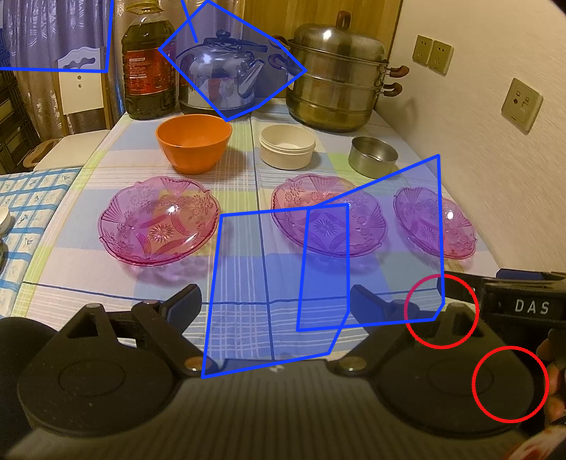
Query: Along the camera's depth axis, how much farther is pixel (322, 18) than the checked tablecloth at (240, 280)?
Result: 30.3 cm
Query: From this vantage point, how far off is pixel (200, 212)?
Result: 40.1 cm
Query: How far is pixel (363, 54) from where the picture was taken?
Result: 53.4 cm
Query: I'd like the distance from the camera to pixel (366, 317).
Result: 11.1 cm
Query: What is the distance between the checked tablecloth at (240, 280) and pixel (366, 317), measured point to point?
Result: 25.2 cm
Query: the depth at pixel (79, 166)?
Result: 101.8 cm
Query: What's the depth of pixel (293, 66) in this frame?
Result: 61.7 cm
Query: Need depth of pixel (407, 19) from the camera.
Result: 60.1 cm
